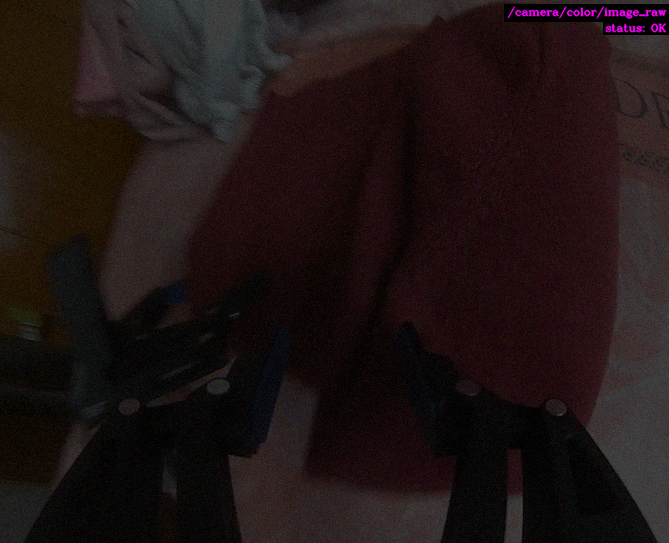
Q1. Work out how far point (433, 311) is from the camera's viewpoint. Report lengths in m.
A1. around 0.135 metres

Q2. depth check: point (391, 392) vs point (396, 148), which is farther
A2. point (396, 148)

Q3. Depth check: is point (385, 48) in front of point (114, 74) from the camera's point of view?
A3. yes

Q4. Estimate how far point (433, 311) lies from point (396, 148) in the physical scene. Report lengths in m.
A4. around 0.095 metres

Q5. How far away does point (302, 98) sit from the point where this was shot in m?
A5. around 0.272 metres

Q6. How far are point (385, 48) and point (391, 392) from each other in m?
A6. around 0.306 metres

